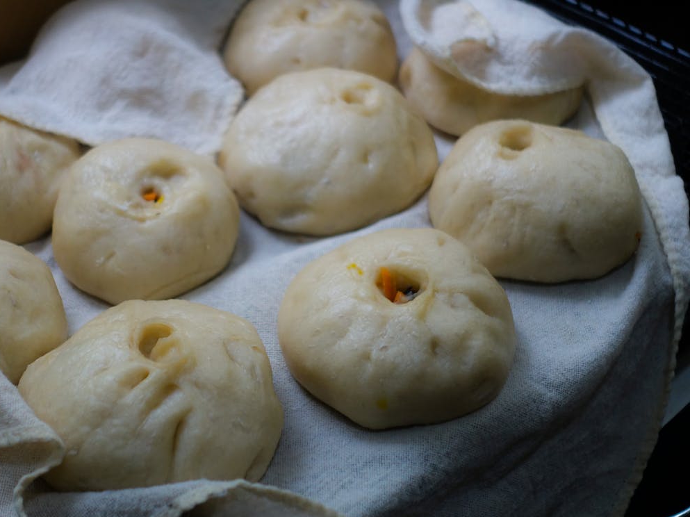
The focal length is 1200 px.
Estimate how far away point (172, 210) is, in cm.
46.2
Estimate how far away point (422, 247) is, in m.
0.438
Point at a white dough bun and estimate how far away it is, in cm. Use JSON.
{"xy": [157, 399], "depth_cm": 38.6}
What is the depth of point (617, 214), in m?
0.460
